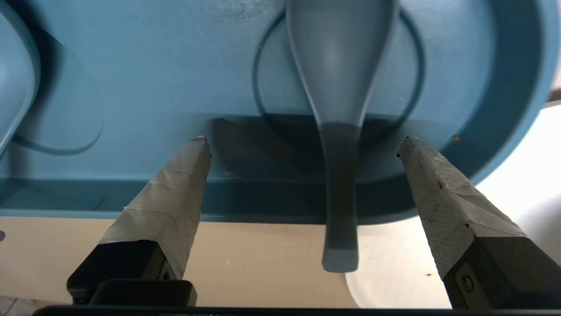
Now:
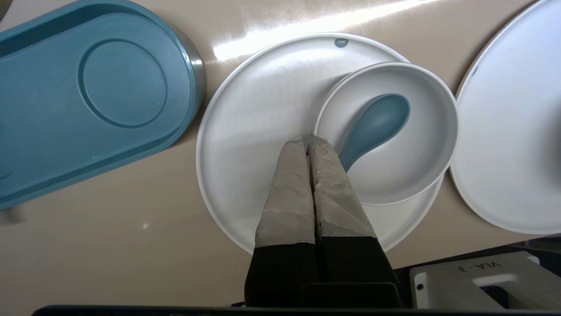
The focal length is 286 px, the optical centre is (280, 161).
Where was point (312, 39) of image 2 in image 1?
out of view
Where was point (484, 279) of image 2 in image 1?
out of view
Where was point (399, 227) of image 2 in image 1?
out of view
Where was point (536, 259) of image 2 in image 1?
out of view
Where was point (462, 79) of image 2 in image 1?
out of view
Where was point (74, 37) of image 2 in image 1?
out of view
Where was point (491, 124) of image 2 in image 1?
out of view
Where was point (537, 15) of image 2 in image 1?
out of view
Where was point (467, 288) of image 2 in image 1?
out of view
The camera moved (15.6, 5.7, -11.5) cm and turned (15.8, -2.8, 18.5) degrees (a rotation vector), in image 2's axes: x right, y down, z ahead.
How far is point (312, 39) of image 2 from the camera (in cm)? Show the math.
Match in image 1: out of view, so can't triangulate
Depth by eye: about 24.7 cm
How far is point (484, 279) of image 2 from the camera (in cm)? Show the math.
Match in image 1: out of view, so can't triangulate
Depth by eye: about 46.7 cm
